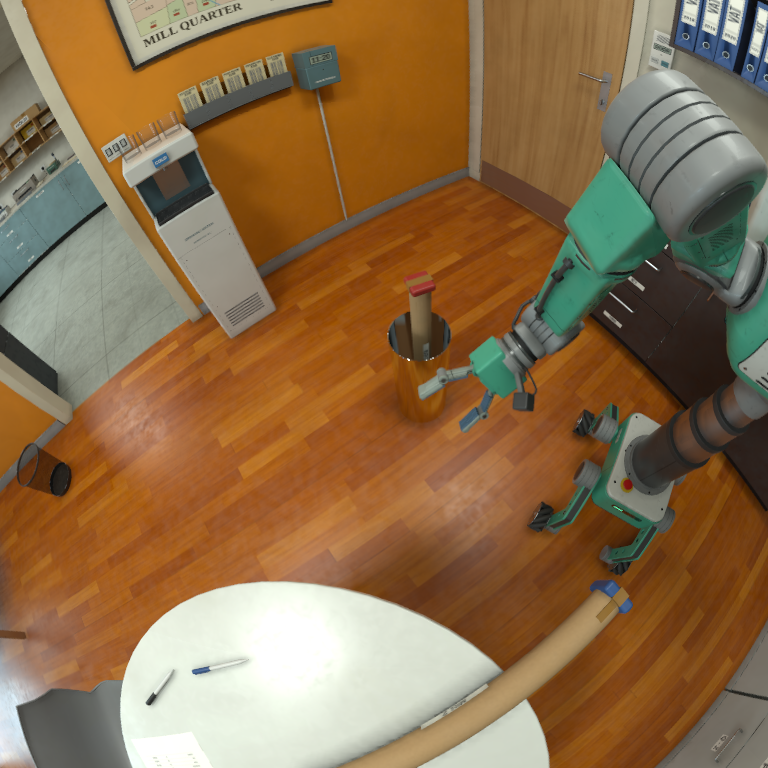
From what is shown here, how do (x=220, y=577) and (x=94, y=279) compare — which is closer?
(x=220, y=577)

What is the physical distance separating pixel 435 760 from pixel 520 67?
8.866ft

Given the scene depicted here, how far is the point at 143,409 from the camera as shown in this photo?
1675 millimetres

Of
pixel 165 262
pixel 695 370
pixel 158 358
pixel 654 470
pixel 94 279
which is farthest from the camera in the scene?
pixel 94 279

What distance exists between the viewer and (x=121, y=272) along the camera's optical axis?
2.384m

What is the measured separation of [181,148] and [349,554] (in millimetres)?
1646

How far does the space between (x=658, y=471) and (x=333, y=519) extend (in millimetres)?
1134

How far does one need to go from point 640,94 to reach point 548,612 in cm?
144.5

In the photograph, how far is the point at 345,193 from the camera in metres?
1.951

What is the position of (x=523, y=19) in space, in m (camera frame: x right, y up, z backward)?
(0.735, 1.920, -1.093)

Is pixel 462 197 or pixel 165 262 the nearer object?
pixel 165 262

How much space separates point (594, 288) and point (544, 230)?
211.1cm

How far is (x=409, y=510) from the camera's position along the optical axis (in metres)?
1.312

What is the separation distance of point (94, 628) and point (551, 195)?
11.660 ft

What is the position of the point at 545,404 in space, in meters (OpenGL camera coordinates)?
(0.699, -0.089, -1.454)

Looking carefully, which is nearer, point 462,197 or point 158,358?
point 158,358

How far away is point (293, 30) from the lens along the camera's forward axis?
1032 mm

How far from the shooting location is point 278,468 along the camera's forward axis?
4.749ft

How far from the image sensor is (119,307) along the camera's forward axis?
214.9 centimetres

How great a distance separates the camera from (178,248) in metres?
1.269

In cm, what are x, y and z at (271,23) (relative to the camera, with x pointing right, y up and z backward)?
(-49.2, 157.7, -95.4)

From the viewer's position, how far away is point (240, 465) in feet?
4.821

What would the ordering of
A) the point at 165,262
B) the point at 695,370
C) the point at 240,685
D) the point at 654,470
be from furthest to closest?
the point at 165,262 → the point at 695,370 → the point at 654,470 → the point at 240,685
